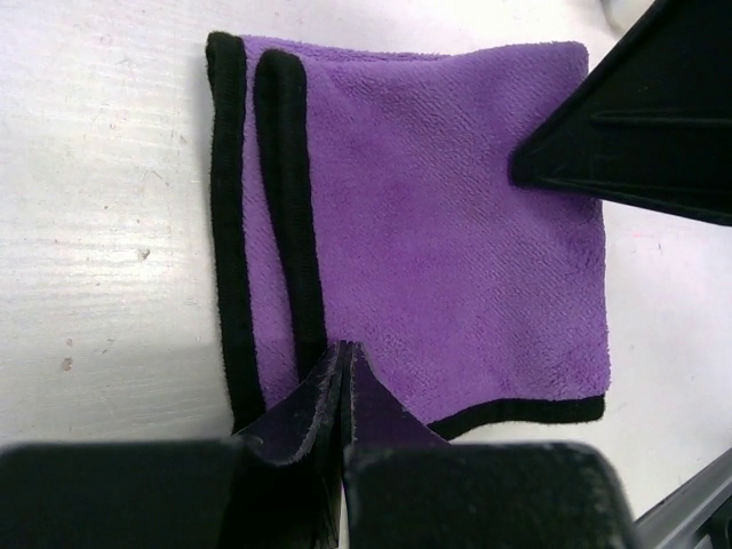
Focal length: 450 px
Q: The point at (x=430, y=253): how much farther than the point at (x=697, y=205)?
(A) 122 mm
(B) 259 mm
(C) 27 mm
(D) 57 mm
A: D
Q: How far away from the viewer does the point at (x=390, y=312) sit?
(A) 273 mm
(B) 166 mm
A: B
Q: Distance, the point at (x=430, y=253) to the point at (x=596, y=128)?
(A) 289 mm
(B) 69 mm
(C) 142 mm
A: B
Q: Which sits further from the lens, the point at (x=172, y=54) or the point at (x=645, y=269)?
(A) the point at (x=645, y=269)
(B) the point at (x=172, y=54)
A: A
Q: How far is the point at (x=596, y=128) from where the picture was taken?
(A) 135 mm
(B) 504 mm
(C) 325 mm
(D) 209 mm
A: A
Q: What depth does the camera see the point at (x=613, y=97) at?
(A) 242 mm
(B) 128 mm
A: B
